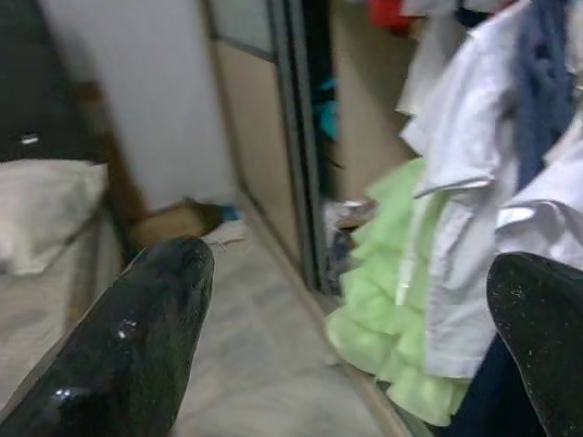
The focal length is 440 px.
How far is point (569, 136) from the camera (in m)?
0.440
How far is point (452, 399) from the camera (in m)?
0.619
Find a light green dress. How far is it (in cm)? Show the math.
Position in the image: (378, 335)
Opposite edges: (376, 184), (403, 408)
Span in pixels = √((403 − 376)² + (408 − 184)²) = 226 px
Real span ≈ 36.3 cm
Distance from the camera = focal length × real span ÷ span in pixels = 440 × 36.3 ÷ 226 = 70.7 cm
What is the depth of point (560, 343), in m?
0.075
